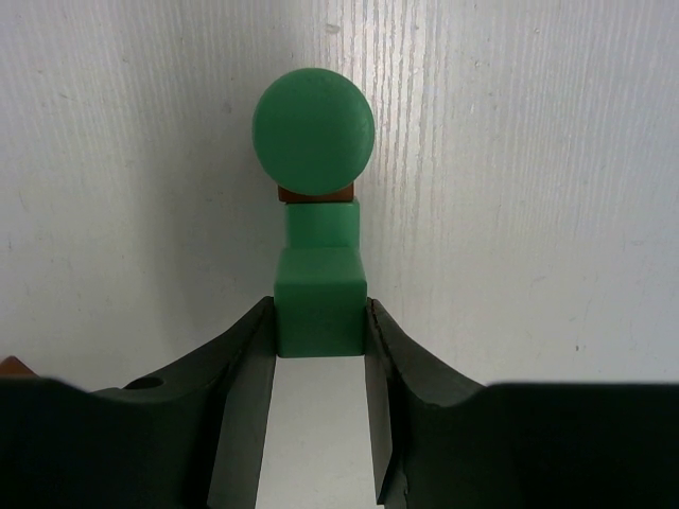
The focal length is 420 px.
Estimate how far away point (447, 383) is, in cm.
7.5
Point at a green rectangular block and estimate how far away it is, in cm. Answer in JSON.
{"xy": [321, 286], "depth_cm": 13.1}
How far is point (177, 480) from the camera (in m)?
0.062
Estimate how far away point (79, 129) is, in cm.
17.5
